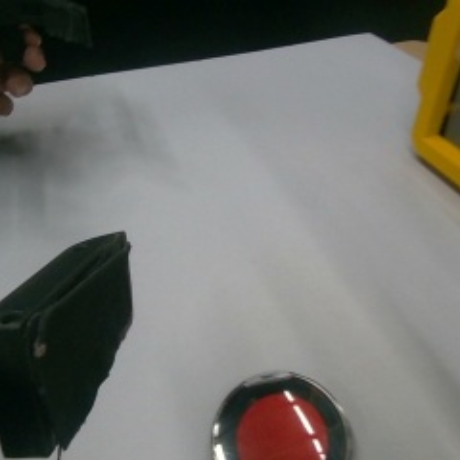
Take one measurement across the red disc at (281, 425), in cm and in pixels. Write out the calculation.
True span ≈ 3.9 cm
Edge pixels: (238, 425), (324, 425)
Span in pixels = 324 − 238 = 86 px
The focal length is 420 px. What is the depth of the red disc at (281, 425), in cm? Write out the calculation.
Distance from the camera = focal length × true span / span in pixels = 420 × 3.9 / 86 = 19.0 cm
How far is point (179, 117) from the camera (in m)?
0.404
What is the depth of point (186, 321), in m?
0.236
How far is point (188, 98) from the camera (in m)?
0.433
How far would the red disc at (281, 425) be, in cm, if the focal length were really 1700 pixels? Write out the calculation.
Distance from the camera = focal length × true span / span in pixels = 1700 × 3.9 / 86 = 77.1 cm
